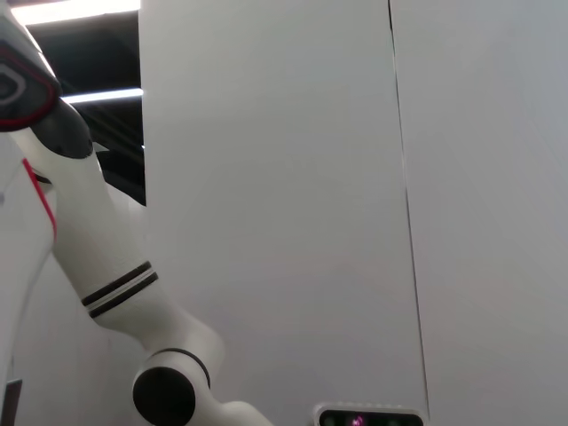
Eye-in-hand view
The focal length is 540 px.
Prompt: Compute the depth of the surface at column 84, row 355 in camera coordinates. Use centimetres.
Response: 176.6 cm

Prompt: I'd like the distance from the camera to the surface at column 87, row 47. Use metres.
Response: 4.367 m

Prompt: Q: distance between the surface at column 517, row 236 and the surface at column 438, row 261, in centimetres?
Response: 11.3 cm

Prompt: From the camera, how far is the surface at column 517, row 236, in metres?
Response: 0.748 m

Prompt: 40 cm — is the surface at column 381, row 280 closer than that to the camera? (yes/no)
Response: No

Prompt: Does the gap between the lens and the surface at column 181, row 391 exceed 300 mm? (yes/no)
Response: Yes

